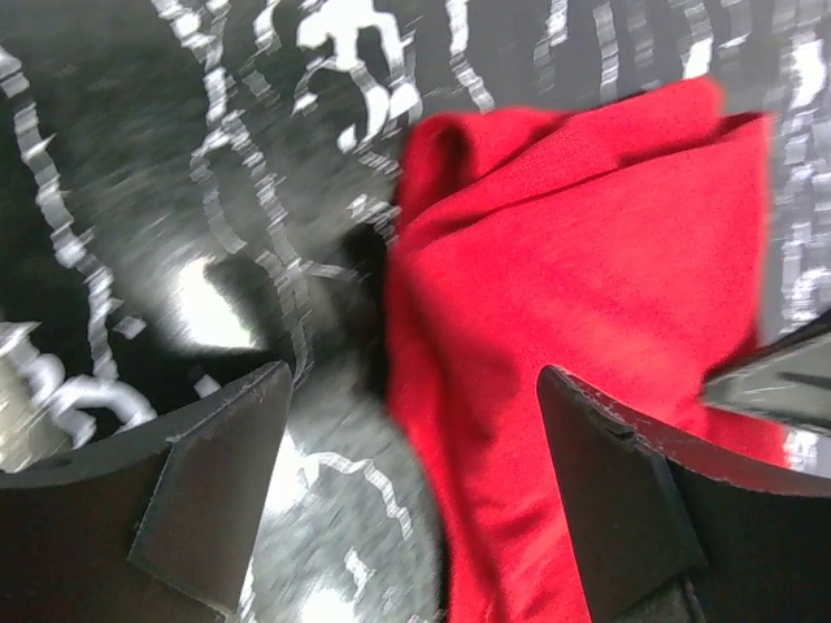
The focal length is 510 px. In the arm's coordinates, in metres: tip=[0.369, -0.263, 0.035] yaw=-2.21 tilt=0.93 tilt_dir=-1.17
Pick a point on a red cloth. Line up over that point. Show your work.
Red cloth: at (590, 243)
Spot straight below the gripper: (371, 367)
Offset right in the image: about 0.082 m
Offset up in the image: about 0.044 m
Image right, in the arm's axes = (cos(yaw), sin(yaw)) = (cos(-2.21), sin(-2.21)) = (-0.597, -0.803)
Image up, in the arm's axes = (-sin(yaw), cos(yaw)) = (0.803, -0.597)
Move = offset right * image right + offset up * image up = 0.082 * (-0.597, -0.803) + 0.044 * (0.803, -0.597) = (-0.014, -0.092) m
Goal = tip + move = (0.369, -0.263) + (-0.014, -0.092) = (0.355, -0.355) m
Length of the move = sqrt((-0.014)^2 + (-0.092)^2) = 0.093 m
Lined up before the move (within 0.02 m)? 0.093 >= 0.02, so no
